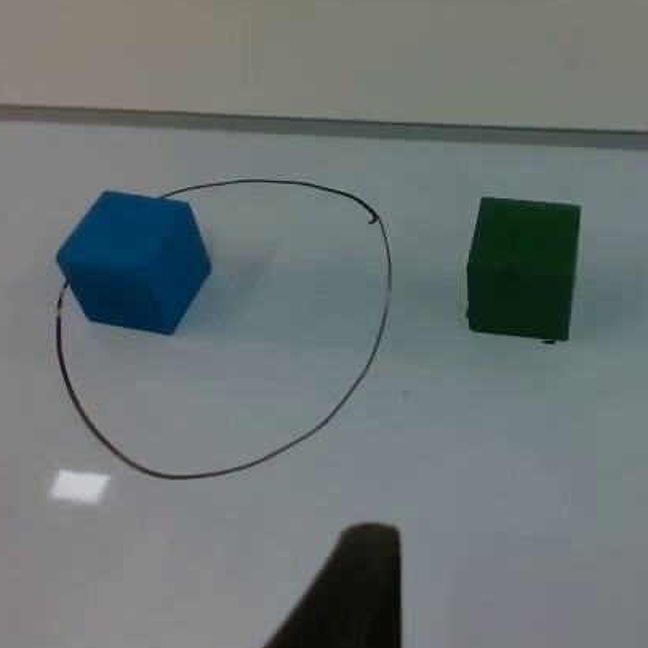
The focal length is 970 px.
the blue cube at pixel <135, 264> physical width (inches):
2.9
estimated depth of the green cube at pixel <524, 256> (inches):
17.7
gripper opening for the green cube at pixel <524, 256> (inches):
1.9
